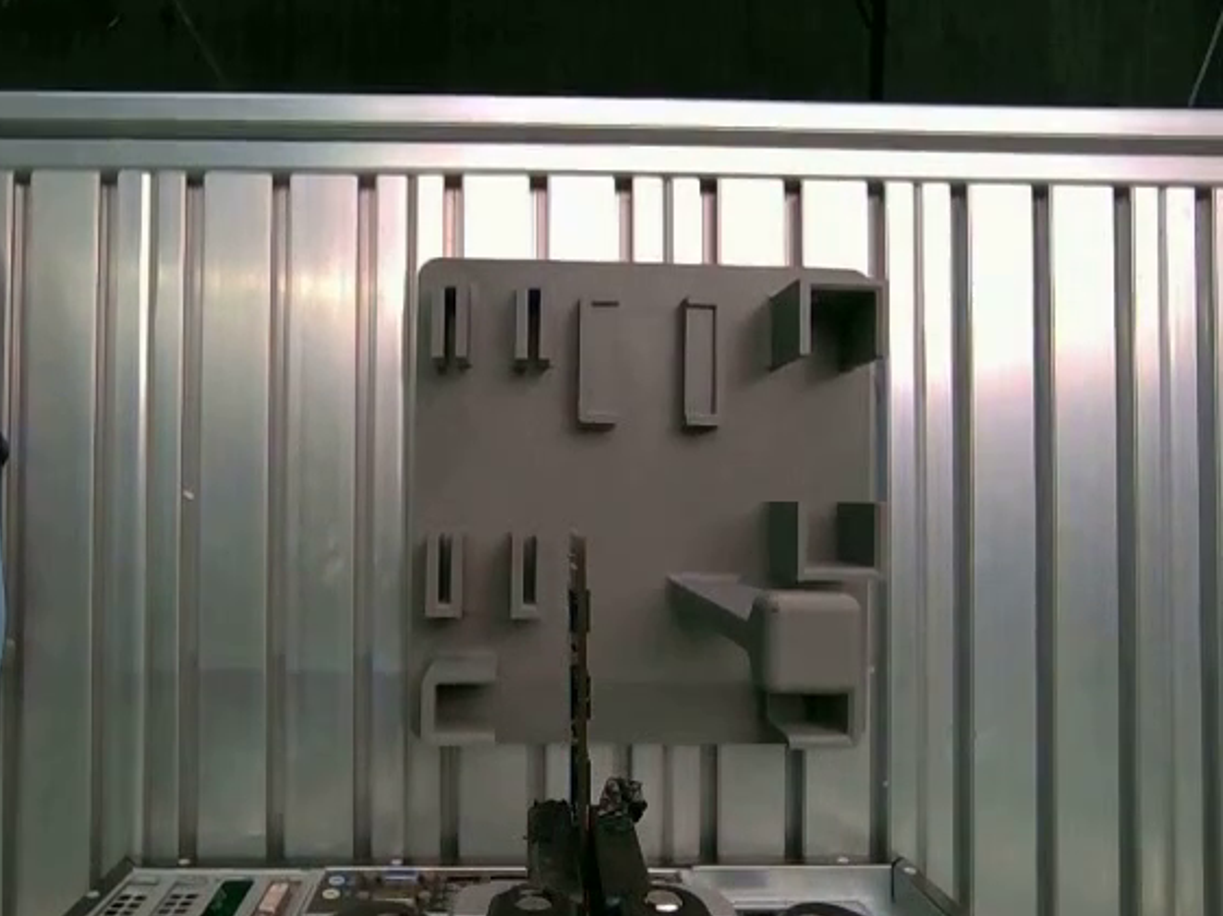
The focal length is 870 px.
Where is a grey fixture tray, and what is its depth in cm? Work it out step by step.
Position in the image: (679, 417)
Edges: (646, 741), (649, 266)
Apparent span = √((649 − 646)² + (741 − 266)²) = 475 px
Real span ≈ 21.6 cm
Distance = focal length × real span ÷ apparent span = 870 × 21.6 ÷ 475 = 39.6 cm
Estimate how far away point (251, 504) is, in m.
0.393
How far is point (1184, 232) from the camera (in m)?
0.407
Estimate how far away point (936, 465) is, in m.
0.401
